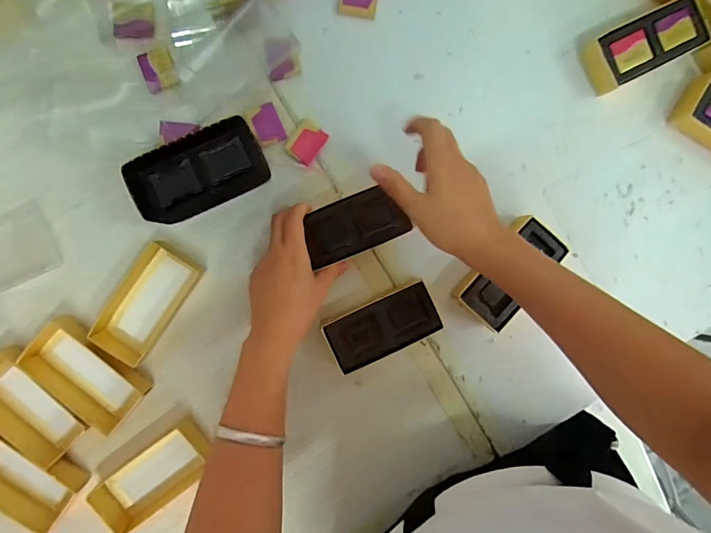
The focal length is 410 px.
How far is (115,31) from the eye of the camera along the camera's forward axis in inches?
15.29

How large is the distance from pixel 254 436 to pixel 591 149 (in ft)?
1.450

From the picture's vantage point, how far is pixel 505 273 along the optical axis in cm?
31.9

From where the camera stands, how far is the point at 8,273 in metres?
0.392

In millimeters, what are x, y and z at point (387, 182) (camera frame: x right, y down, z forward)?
(26, -69, 335)

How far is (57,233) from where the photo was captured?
1.328 feet

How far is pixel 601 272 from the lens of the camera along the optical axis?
1.547 feet

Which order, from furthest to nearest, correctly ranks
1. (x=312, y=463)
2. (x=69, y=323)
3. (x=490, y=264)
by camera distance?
(x=312, y=463)
(x=69, y=323)
(x=490, y=264)

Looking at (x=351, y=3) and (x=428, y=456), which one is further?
(x=428, y=456)

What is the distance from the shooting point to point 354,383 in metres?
0.453

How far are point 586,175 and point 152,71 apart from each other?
469 millimetres

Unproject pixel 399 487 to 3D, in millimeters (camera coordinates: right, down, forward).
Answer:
(48, 246, 468)

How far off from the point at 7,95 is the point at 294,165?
298 millimetres

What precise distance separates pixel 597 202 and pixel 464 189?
226 millimetres

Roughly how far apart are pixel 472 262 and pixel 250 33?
0.317m

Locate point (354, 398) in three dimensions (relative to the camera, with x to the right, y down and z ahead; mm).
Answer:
(-2, 144, 456)

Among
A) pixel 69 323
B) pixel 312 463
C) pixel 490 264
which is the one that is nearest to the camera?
pixel 490 264

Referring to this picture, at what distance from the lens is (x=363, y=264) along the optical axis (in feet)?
1.452

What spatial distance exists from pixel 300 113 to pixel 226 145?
0.097 meters

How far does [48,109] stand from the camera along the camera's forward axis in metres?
0.392

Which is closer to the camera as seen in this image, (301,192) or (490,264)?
(490,264)

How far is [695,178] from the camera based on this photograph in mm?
464

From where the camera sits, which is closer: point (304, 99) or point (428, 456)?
point (304, 99)
